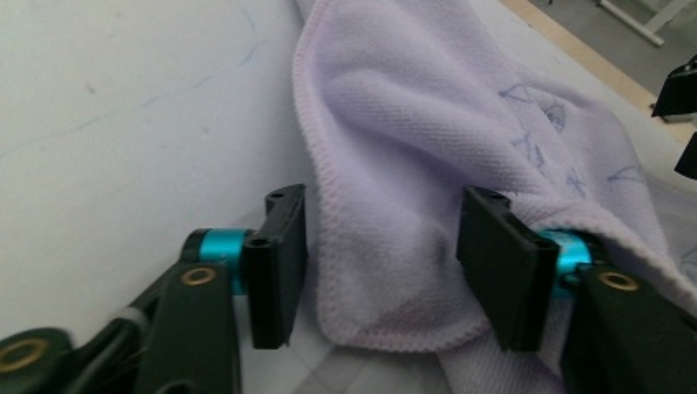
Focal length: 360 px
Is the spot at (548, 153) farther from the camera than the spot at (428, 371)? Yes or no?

Yes.

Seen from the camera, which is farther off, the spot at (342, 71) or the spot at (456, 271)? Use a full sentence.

Of the spot at (342, 71) and the spot at (456, 271), the one with the larger depth is the spot at (342, 71).

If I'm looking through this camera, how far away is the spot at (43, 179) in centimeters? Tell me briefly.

The spot at (43, 179) sits 9.5 centimeters from the camera.

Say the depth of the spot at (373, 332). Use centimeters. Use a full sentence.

The camera is separated from the spot at (373, 332) by 8.6 centimeters.

